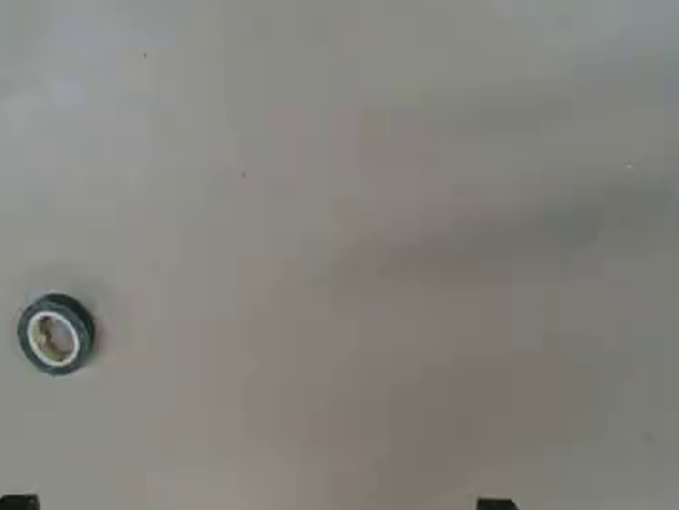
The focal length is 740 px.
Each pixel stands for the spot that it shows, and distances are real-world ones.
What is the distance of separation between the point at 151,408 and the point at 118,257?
115 mm

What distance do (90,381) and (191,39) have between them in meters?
0.252

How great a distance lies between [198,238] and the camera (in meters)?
0.512

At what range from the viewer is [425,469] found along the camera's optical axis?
56.8cm

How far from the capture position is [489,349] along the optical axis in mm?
551

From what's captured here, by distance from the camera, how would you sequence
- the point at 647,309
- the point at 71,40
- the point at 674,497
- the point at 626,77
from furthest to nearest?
the point at 674,497, the point at 647,309, the point at 626,77, the point at 71,40

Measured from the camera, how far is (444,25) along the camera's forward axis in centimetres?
49.6

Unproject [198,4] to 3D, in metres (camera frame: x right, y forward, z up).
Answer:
(-0.092, 0.479, 0.163)

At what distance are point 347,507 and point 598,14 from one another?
399mm

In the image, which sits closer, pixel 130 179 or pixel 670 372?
pixel 130 179

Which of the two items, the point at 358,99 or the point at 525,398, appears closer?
the point at 358,99

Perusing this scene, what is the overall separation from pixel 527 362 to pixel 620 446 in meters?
0.106

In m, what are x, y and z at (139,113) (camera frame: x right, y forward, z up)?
(-0.134, 0.491, 0.095)

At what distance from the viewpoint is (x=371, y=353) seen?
0.542 m

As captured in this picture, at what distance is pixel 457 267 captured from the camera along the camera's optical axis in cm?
53.4

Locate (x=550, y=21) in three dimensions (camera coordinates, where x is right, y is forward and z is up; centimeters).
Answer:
(14.0, 50.2, 15.5)

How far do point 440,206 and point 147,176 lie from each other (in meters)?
0.204

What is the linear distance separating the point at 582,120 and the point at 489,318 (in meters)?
0.153

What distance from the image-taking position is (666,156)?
530mm

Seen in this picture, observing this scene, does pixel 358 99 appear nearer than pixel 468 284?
Yes

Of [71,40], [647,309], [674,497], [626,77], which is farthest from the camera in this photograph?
[674,497]

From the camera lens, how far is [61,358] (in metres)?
0.510

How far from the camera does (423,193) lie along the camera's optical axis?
1.707ft
